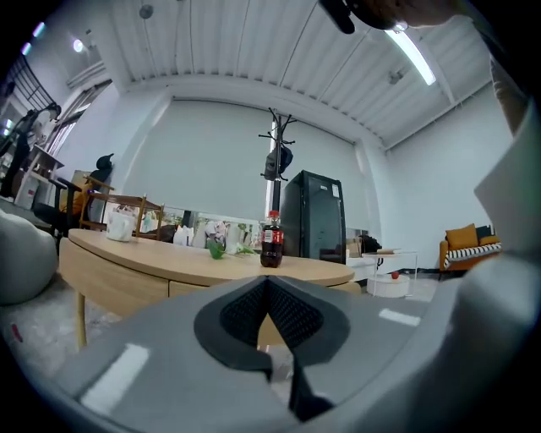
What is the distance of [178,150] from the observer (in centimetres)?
126.7

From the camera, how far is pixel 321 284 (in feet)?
0.74

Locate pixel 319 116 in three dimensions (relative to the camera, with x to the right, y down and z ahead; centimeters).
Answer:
(88.3, -174.4, 183.9)

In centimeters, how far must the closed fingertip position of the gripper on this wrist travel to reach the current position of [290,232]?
87.4

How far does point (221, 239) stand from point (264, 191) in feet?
2.37

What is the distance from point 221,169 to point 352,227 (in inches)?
76.15

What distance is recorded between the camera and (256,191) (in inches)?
56.17

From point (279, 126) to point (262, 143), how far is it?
59.9cm

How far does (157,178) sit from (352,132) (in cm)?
328.3

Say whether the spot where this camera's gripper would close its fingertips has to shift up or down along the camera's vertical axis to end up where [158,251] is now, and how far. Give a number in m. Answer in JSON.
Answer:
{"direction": "down", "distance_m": 0.061}

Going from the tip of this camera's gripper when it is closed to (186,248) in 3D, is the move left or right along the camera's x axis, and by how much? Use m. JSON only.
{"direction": "left", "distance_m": 0.412}

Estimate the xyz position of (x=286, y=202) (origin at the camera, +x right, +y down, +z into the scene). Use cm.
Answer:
(15.2, -11.2, 112.1)

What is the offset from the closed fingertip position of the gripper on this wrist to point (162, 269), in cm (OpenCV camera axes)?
(-19.4, 4.2, 6.6)

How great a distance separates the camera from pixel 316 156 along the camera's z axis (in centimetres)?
179.0

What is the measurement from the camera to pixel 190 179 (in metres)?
1.25

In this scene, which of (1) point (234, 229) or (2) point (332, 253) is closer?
(2) point (332, 253)

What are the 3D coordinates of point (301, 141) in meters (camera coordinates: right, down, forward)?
(0.497, -1.130, 1.774)

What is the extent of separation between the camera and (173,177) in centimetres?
119.8

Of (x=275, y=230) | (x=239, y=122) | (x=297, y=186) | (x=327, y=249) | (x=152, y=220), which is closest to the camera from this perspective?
(x=275, y=230)

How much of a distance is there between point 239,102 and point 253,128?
0.61m

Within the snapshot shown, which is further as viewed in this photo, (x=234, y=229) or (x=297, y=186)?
(x=234, y=229)

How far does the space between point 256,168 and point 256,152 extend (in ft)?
0.80

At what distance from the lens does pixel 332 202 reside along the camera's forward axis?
91.1cm

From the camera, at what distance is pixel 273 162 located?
3.286 feet

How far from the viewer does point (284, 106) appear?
68.41 inches

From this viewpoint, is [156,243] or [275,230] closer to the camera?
[275,230]

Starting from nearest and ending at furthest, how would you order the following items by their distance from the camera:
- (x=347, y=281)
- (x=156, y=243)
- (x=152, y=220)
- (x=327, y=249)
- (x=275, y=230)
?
(x=347, y=281) < (x=275, y=230) < (x=156, y=243) < (x=327, y=249) < (x=152, y=220)
